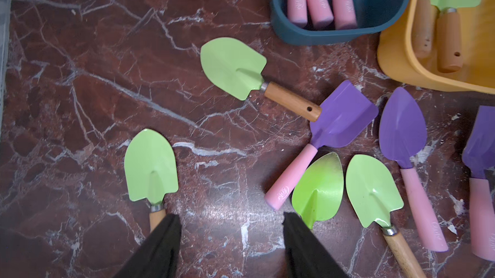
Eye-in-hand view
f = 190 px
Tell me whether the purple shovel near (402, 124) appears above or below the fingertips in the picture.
above
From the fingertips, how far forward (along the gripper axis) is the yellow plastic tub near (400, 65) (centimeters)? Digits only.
18
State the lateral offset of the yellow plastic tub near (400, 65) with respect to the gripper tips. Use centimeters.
right: 22
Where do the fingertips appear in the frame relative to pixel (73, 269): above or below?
above
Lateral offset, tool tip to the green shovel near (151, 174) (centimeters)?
left: 12
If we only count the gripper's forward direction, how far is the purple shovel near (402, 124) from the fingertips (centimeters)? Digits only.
18
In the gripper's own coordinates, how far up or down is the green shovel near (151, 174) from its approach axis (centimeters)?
down: 11
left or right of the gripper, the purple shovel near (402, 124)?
right
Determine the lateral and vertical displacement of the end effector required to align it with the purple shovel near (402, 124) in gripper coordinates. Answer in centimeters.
right: 26 and down: 5
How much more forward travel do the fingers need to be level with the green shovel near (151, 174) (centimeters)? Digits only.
15
